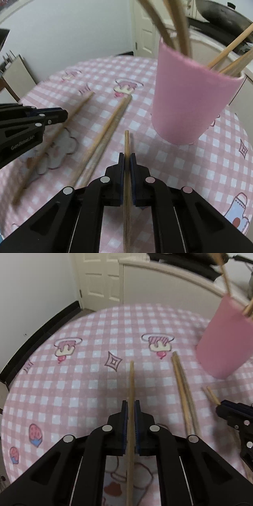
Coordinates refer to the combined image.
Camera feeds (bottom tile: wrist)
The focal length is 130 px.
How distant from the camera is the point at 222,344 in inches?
4.59

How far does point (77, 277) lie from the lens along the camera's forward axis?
3.213 ft

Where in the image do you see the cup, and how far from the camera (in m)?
(229, 342), 0.106 m

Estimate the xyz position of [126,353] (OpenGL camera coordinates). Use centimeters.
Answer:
(0.0, 3.6, -17.7)

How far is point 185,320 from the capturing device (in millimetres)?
216

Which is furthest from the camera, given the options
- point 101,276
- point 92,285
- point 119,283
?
point 92,285

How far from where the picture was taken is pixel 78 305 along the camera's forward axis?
4.461 feet

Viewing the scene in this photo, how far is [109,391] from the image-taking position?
15.3 cm

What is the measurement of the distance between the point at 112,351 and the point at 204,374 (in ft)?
0.466

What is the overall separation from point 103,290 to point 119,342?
1189 millimetres

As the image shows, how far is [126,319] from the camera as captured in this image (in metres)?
0.213

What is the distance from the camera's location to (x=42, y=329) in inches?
43.75

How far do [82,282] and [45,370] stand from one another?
1392mm

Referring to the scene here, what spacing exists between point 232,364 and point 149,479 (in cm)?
17.5

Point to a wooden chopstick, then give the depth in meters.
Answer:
(131, 379), 0.157 meters

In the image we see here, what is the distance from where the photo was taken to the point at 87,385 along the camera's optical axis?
156 millimetres

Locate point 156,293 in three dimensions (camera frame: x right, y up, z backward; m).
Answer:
(0.102, 0.293, -0.347)

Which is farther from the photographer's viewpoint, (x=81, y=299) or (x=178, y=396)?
(x=81, y=299)

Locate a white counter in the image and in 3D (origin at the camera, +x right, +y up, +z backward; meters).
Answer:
(170, 269), at (0.129, 0.326, -0.250)

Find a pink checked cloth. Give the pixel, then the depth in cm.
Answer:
(68, 379), 15.9 cm

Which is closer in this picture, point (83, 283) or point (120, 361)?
point (120, 361)
